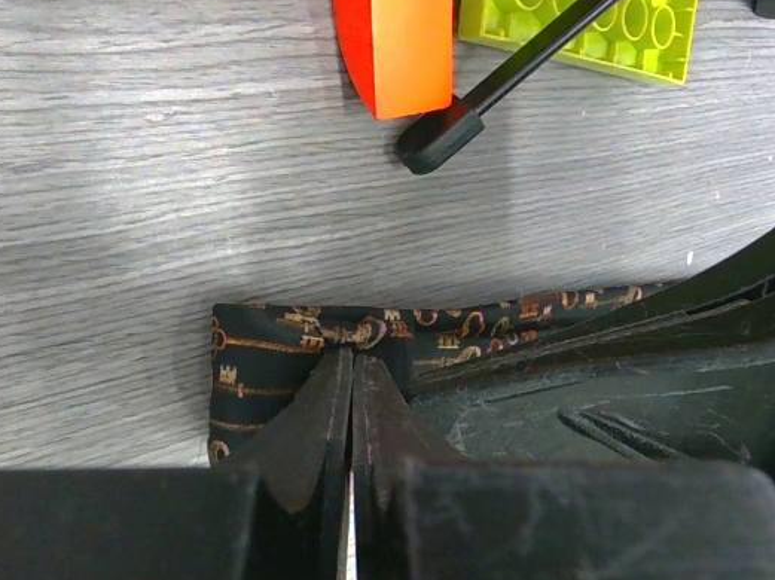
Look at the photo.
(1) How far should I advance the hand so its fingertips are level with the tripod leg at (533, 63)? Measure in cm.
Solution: approximately 6.1 cm
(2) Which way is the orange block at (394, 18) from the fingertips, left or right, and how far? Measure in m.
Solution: 0.011 m to the right
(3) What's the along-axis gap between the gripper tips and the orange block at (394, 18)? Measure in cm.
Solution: approximately 5.7 cm
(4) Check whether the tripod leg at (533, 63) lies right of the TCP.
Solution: yes
